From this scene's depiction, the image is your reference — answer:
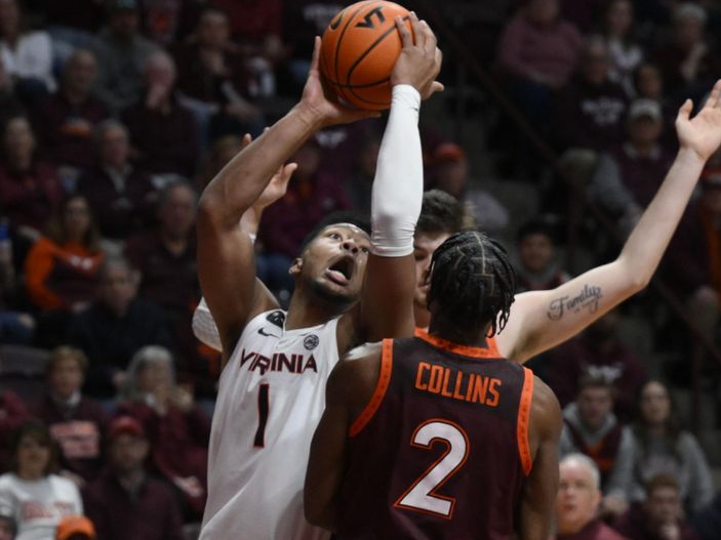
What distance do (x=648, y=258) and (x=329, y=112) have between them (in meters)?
1.19

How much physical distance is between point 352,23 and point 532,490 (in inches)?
57.2

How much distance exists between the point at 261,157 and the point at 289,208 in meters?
10.6

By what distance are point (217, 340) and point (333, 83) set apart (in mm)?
1120

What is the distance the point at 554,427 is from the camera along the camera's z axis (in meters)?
6.42

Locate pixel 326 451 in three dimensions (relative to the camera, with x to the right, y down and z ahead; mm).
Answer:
(-85, 457, 6252)

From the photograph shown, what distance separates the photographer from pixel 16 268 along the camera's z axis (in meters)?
16.7

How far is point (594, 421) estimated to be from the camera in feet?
52.3

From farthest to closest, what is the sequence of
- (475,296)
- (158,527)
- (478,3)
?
(478,3) → (158,527) → (475,296)

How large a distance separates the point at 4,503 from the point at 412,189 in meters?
8.17

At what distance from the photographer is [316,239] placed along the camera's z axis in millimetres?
7421

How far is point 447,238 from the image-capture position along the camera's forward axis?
705 centimetres

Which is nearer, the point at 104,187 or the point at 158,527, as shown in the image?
the point at 158,527

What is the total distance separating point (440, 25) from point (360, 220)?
36.4 feet

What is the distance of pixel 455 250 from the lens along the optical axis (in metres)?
6.39

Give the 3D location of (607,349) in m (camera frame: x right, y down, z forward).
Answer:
(1.72, 0.56, 17.30)

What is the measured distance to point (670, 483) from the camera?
14.9 m

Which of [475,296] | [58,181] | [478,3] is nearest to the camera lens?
[475,296]

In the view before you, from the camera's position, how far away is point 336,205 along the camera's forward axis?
17.8m

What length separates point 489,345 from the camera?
263 inches

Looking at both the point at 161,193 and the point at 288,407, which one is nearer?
the point at 288,407

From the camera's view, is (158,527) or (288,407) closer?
(288,407)

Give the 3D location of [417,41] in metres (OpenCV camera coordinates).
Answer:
(0.16, -0.64, 6.91)
